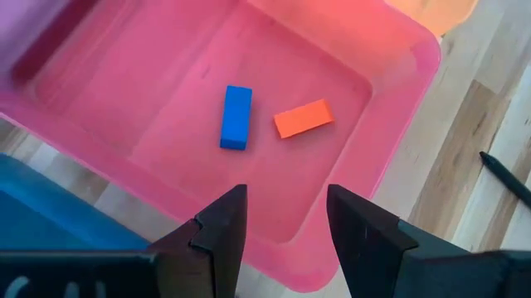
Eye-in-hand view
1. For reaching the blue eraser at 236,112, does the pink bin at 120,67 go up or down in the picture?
Down
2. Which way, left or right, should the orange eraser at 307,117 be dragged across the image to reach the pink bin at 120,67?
Left
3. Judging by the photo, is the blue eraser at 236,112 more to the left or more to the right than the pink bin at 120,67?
Right
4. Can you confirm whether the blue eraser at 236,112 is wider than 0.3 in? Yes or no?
Yes
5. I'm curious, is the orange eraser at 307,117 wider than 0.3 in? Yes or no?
Yes
